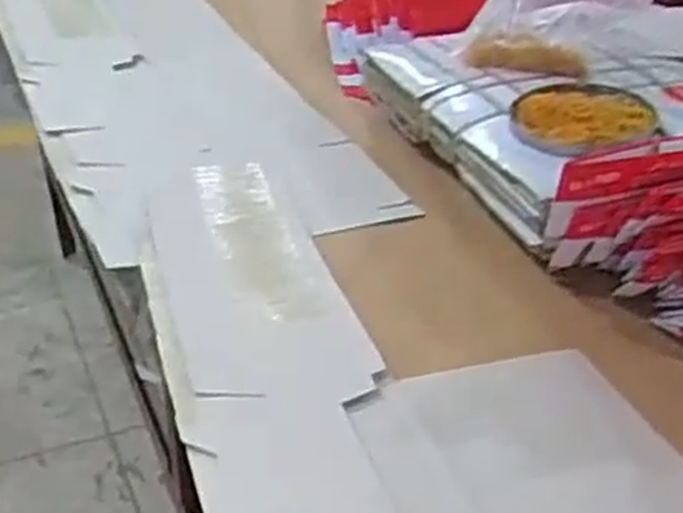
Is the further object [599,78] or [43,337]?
[43,337]

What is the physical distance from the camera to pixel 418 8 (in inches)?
55.42

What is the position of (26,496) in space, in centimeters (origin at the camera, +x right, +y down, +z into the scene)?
(-53.7, 41.1, 163.9)

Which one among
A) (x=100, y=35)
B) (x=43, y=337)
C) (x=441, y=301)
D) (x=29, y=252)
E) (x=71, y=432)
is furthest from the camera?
(x=29, y=252)

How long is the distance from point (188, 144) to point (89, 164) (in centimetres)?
12.7

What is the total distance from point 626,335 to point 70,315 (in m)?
1.434

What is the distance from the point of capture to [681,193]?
880 mm

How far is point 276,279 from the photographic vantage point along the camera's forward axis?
3.168 ft

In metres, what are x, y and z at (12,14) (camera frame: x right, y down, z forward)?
(-0.542, -0.399, 1.592)

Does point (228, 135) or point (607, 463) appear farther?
point (228, 135)

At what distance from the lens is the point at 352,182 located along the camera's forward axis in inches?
45.74

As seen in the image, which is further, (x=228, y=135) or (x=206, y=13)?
(x=206, y=13)

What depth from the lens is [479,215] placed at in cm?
112.7

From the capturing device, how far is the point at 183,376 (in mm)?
817

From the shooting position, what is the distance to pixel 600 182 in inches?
35.12

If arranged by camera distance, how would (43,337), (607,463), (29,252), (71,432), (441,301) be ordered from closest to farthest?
1. (607,463)
2. (441,301)
3. (71,432)
4. (43,337)
5. (29,252)

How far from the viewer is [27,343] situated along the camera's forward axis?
199.5 centimetres

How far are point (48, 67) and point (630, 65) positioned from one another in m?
0.824

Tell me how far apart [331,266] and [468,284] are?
145mm

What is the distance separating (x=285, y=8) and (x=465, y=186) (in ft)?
2.976

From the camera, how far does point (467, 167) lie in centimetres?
113.3

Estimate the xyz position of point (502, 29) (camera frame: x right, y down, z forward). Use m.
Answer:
(0.211, -0.298, 1.234)

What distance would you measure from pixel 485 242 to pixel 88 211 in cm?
45.2
